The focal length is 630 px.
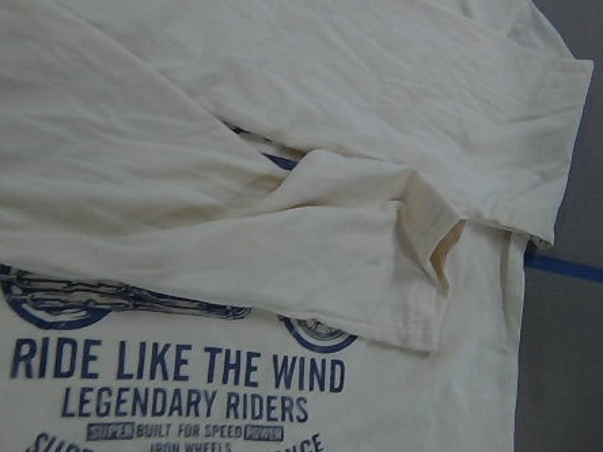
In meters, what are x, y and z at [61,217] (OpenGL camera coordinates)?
(-0.103, 0.004, -0.282)

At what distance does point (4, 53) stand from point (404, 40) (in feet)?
0.722

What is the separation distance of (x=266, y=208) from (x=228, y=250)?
32mm

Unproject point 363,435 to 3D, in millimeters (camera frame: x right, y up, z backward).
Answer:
(32, -108, -324)

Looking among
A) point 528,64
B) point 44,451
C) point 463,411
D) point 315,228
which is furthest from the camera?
point 528,64

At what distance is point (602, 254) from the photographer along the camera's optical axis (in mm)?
431

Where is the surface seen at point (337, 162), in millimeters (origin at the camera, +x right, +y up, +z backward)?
(20, 35, -343)

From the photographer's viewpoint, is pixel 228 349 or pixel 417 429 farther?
pixel 417 429

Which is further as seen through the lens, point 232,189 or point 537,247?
point 537,247

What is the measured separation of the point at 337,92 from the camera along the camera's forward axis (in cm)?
35.7

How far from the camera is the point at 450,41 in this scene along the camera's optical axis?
0.401m

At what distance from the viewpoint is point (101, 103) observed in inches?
11.79

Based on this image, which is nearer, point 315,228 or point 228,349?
point 228,349

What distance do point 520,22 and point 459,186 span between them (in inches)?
5.64

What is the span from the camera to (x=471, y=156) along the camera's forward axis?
0.390 m

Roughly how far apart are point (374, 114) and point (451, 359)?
148mm

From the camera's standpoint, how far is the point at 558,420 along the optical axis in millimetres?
385

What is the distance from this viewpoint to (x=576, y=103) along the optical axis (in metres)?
0.435

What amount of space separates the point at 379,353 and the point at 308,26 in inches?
7.35

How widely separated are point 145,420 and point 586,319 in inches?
11.43

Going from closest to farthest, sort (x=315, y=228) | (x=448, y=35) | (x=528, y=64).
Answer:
1. (x=315, y=228)
2. (x=448, y=35)
3. (x=528, y=64)

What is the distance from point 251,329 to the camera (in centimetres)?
31.2

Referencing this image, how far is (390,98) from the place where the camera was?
37.3cm
